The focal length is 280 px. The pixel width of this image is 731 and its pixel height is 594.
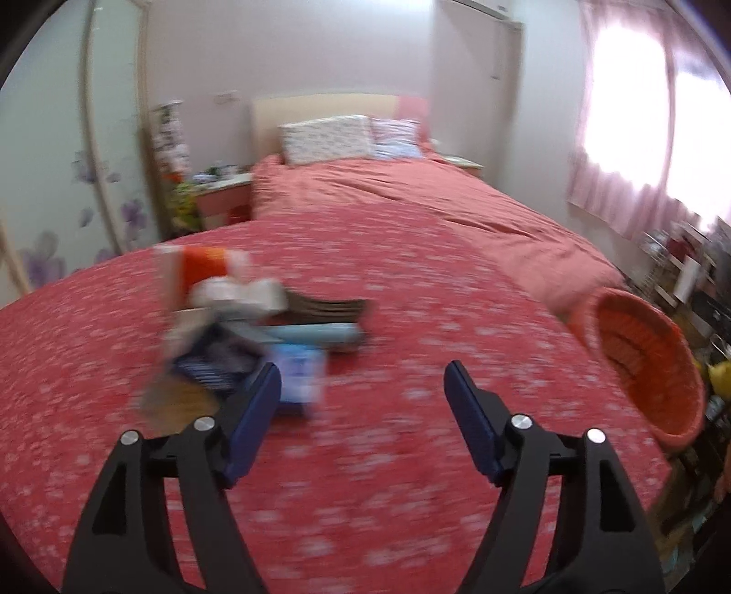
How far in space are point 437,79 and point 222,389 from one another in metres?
2.749

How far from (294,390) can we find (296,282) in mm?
144

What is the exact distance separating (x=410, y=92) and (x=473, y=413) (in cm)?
257.5

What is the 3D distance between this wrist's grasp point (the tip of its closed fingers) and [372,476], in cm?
6.8

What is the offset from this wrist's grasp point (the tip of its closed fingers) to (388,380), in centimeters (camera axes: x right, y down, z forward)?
(1.7, 2.3, 6.5)

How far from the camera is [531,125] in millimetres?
2046

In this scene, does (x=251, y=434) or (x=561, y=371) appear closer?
(x=251, y=434)

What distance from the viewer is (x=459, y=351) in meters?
0.217

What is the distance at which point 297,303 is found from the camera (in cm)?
24.0

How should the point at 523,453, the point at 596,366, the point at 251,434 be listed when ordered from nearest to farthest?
the point at 523,453 → the point at 251,434 → the point at 596,366

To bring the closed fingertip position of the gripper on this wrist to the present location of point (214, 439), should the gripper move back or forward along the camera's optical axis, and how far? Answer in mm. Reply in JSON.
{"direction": "back", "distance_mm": 65}

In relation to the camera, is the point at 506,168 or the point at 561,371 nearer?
the point at 561,371

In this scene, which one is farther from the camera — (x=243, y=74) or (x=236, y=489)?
(x=243, y=74)

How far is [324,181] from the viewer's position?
1455mm

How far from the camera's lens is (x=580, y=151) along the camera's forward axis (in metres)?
1.618

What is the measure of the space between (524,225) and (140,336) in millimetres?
1331

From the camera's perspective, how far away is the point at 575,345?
217mm

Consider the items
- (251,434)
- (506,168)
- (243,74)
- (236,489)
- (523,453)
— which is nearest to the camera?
(523,453)

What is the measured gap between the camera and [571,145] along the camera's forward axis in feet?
5.668

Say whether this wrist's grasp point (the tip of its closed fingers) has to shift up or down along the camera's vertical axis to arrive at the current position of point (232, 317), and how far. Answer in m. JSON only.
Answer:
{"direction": "up", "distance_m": 0.024}

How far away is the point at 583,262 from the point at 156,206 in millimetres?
2648

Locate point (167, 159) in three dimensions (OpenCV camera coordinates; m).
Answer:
(-1.370, -0.972, 1.406)

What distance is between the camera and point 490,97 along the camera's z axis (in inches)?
82.43

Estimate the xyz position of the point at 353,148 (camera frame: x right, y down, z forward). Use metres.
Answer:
(-0.084, -1.076, 1.796)

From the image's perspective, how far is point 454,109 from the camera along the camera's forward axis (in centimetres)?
210.3

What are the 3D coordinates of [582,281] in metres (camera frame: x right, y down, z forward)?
(0.749, -0.061, 0.755)

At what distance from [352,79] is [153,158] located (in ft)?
5.310
